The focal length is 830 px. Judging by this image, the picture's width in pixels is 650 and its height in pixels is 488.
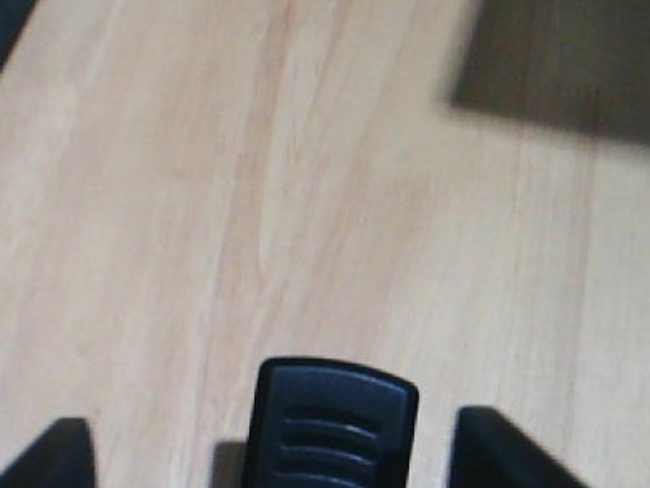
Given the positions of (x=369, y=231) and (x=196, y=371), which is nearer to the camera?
(x=196, y=371)

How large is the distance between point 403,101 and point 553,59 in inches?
2.24

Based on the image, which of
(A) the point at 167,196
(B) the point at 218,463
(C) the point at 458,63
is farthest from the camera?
(C) the point at 458,63

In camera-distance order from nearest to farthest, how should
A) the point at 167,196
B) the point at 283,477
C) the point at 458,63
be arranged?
the point at 283,477 < the point at 167,196 < the point at 458,63

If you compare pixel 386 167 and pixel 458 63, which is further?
pixel 458 63

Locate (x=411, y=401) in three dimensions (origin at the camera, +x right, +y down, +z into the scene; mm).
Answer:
(15, 28, 150)

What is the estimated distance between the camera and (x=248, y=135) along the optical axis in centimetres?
27.9

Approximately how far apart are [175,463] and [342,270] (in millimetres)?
77

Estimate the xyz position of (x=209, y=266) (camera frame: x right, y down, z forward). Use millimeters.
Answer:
(-36, 7, 257)

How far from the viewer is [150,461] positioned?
0.753 ft

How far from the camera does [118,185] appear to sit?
0.266 meters

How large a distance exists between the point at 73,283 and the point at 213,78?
8.7cm

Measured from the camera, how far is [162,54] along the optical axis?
0.950 feet

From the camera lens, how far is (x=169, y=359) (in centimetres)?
24.3

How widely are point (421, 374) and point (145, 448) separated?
0.270 ft

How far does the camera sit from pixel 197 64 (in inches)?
11.38

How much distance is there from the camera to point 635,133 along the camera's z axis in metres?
0.291

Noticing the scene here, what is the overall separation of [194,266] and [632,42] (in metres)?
0.176

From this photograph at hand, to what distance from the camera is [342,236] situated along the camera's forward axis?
0.265 m

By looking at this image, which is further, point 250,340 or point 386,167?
point 386,167

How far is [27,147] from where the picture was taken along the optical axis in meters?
0.269

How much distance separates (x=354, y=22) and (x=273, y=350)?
12.8 centimetres

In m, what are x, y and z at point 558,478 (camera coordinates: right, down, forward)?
(0.027, 0.027, 0.098)
